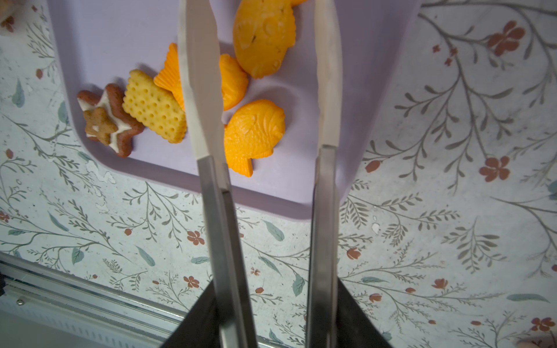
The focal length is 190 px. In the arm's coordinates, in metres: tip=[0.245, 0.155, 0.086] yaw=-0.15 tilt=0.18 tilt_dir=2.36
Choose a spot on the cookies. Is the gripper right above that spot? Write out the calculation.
Cookies: at (256, 132)
Going straight down, the gripper lands at: (290, 204)
Error right in the picture ≈ -0.023 m
Error up in the picture ≈ 0.057 m
Picture right, in the arm's axes = (cos(yaw), sin(yaw)) = (cos(-0.15), sin(-0.15)) = (0.989, -0.149)
Picture up, in the arm's axes = (-sin(yaw), cos(yaw)) = (0.149, 0.989)
Move = error right × picture right + error up × picture up = -0.023 × (0.989, -0.149) + 0.057 × (0.149, 0.989) = (-0.014, 0.060) m
New position = tip + move = (0.245, 0.155) + (-0.014, 0.060) = (0.231, 0.215) m
Distance to move = √((-0.014)² + 0.060²) = 0.062 m
Lined up (within 0.02 m)? 0.062 ≥ 0.02, so no
